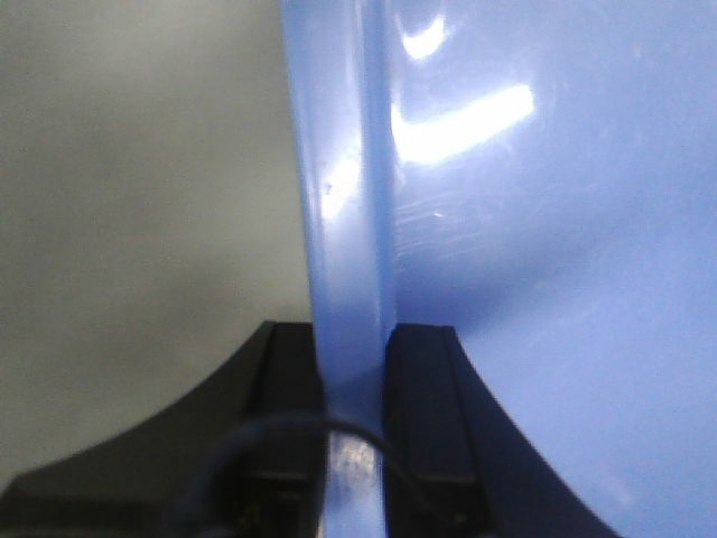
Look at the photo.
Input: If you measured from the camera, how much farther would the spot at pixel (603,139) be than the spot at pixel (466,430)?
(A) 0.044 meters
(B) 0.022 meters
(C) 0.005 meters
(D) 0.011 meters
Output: A
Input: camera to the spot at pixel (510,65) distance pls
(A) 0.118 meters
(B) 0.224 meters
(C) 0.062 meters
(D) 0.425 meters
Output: A
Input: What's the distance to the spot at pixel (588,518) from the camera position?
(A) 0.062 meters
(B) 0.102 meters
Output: A
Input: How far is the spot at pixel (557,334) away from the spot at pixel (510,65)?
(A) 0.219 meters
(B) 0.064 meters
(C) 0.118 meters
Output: B
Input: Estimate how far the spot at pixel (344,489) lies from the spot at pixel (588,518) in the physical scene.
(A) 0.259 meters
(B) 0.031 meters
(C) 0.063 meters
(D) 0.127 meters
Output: C
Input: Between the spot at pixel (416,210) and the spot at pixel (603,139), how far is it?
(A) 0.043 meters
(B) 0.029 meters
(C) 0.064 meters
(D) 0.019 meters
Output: A
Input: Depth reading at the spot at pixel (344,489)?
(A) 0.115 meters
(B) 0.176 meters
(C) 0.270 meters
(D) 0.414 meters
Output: A
